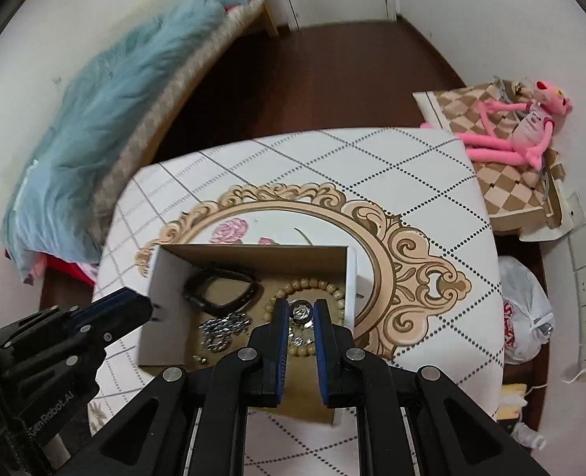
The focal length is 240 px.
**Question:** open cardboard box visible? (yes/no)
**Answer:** yes

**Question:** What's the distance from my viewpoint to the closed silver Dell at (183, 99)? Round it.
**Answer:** closed silver Dell not visible

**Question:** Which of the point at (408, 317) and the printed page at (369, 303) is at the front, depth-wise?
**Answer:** not visible

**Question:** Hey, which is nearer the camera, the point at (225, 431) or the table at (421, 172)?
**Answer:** the point at (225, 431)

